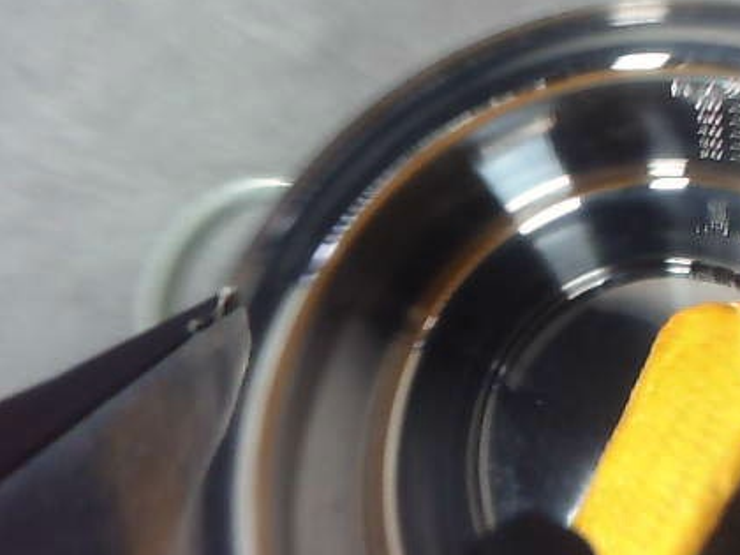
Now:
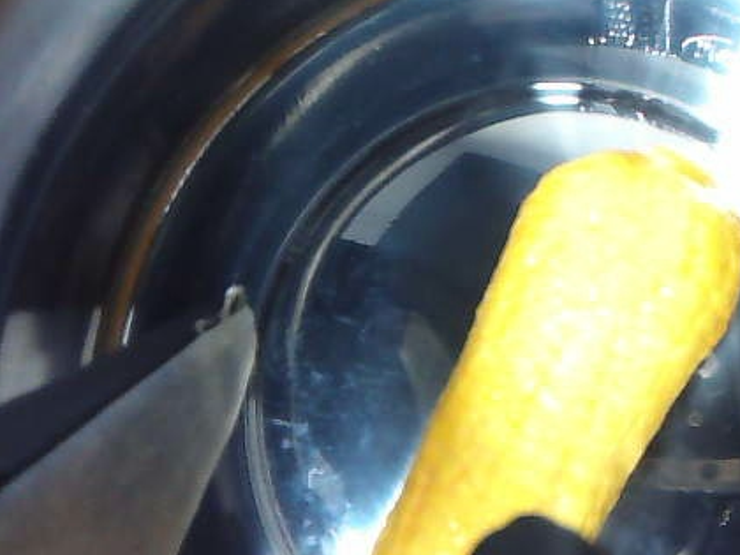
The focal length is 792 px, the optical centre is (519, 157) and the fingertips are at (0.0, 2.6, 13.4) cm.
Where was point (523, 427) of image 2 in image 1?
[661, 460]
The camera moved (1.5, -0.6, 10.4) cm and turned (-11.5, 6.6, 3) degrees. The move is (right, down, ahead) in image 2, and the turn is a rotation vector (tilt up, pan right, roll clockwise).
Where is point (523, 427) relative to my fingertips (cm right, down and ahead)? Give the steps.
Match in image 1: (661, 460)
Lens distortion: small
Without the rotation = (661, 460) rotated by (11.5, -6.6, -3) degrees = (574, 281)
Shift in y = 281 - 427 = -146 px
Pixels from centre = 281 - 157 = 124 px
Depth = (focal length · move down - pixels from centre · move ahead) / shift = (792 · (-0.6) - 124 · 10.4) / (-146) = (-475.2 - 1289.6) / (-146) = -1764.8 / (-146) = 12.1 cm
Right of the camera = (x - centre x) · depth / focal length = (523 - 519) · 12.1 / 792 = 0.1 cm
Down from the camera = (y - centre y) · depth / focal length = (427 - 157) · 12.1 / 792 = 4.1 cm
From the fingertips = (right, down, depth) - fingertips = (0.1, 4.1, 12.1) - (0.0, 2.6, 13.4) = (0.1, 1.5, -1.3) cm
Would closing now pinch that exact spot? yes
